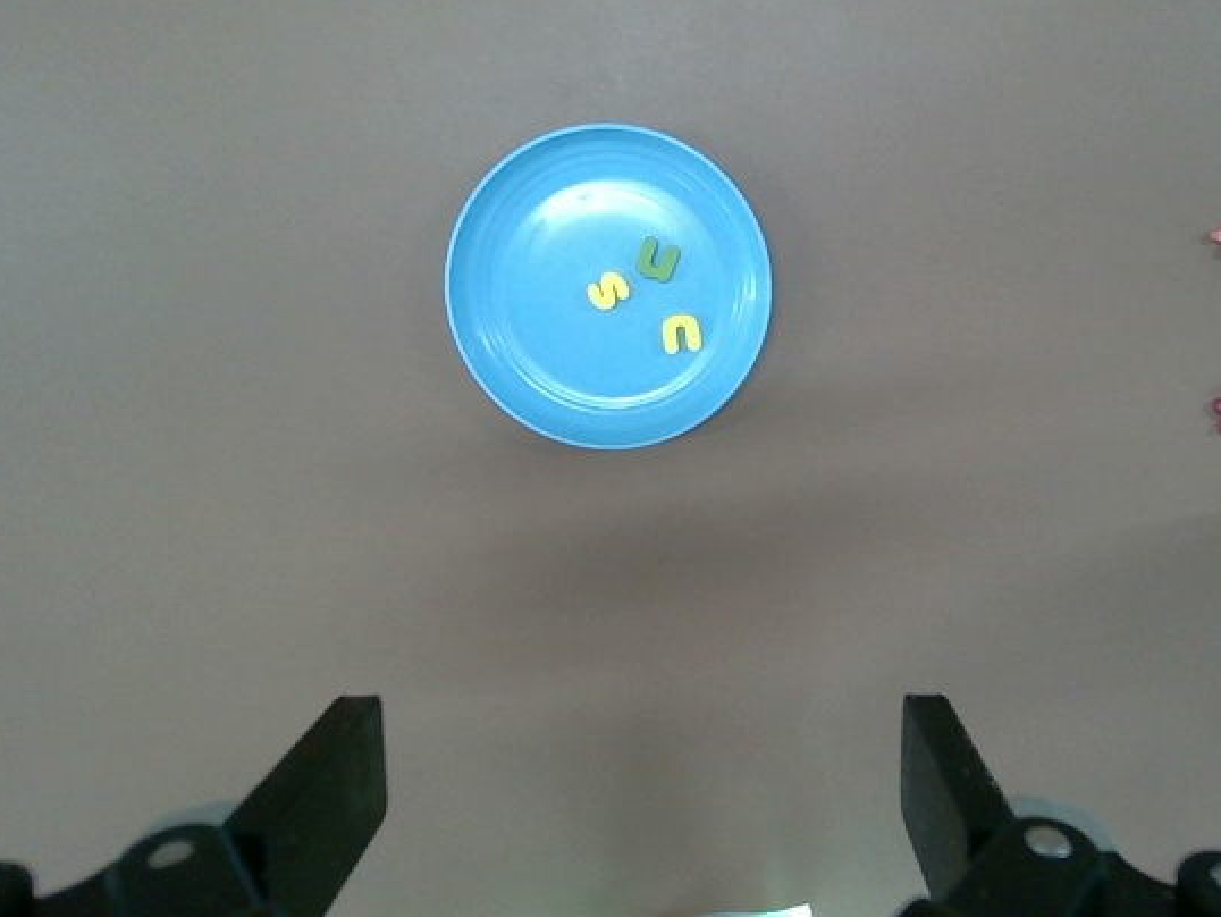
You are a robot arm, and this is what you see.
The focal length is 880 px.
estimated width of the blue plate	197 millimeters.
